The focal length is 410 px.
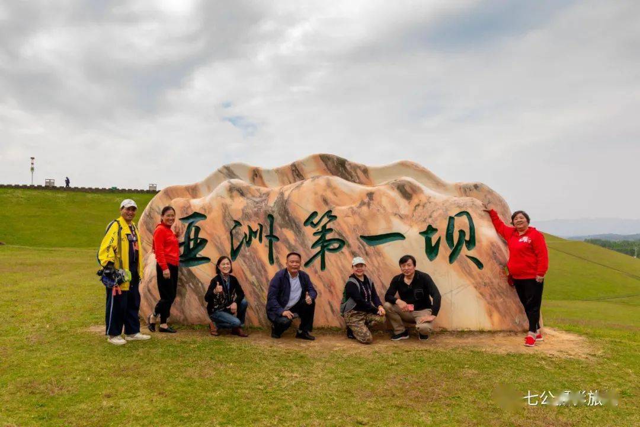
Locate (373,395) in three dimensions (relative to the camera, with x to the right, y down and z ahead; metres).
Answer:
(0.51, 1.75, 3.91)

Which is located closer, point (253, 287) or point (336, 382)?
point (336, 382)

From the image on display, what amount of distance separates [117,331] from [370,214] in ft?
12.8

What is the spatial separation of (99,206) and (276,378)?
33244mm

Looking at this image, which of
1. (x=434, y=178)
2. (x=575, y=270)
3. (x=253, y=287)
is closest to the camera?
(x=253, y=287)

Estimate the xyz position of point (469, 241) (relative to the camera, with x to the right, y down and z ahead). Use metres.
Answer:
(2.27, 0.42, 6.20)

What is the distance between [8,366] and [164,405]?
223cm

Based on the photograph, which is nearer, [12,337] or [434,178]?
[12,337]

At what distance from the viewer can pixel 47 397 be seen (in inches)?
147

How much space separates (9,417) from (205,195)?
527cm

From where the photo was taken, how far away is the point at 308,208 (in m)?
6.50

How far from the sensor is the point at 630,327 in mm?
7648

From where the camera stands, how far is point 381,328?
6047 millimetres

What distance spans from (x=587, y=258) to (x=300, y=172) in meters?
22.6

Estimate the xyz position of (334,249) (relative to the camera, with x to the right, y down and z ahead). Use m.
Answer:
(0.23, 0.56, 6.34)

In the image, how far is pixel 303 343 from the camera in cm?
557

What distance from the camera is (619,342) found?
5719 mm

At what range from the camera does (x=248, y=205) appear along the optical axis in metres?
6.70

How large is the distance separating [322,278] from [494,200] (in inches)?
126

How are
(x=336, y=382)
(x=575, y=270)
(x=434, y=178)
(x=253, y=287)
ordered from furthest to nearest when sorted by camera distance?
(x=575, y=270), (x=434, y=178), (x=253, y=287), (x=336, y=382)

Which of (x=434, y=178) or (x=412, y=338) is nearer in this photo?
(x=412, y=338)

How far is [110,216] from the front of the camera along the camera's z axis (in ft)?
99.6

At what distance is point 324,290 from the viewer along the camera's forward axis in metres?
6.23
